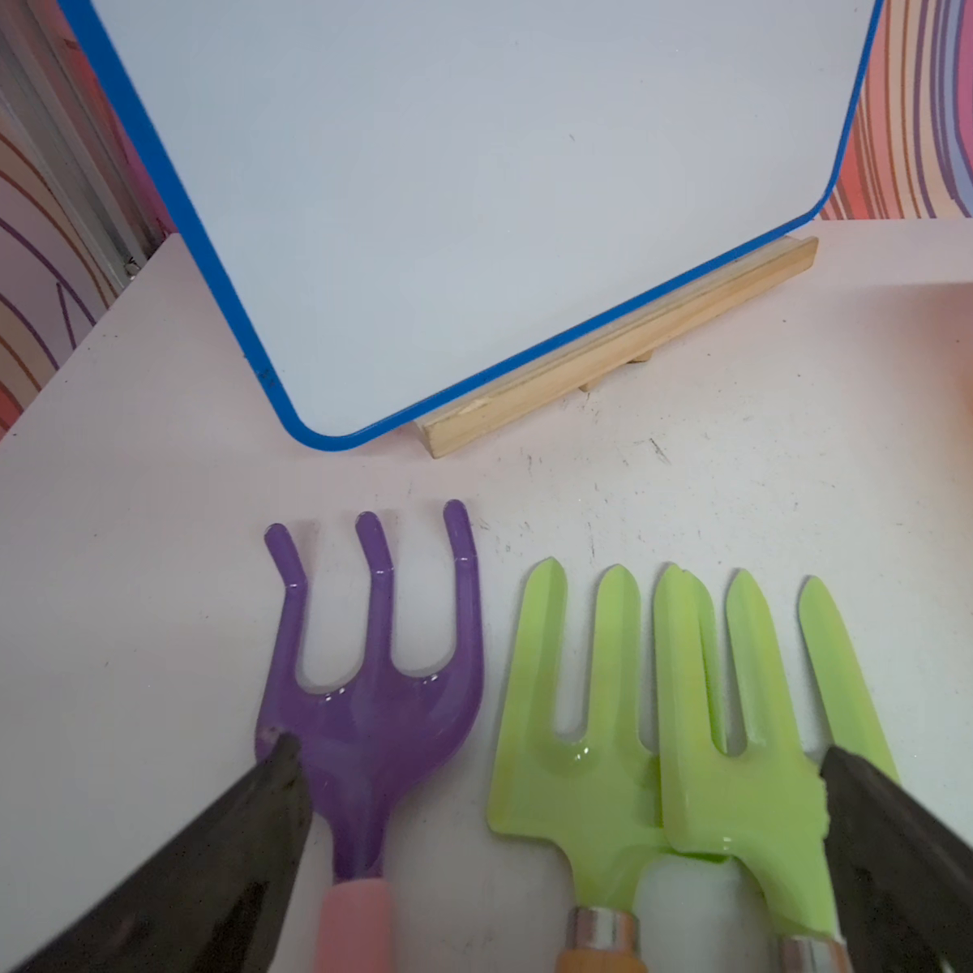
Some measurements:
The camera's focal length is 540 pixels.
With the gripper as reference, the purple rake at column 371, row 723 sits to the left.
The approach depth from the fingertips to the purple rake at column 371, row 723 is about 57 mm.
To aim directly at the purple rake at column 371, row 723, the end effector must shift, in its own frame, down.
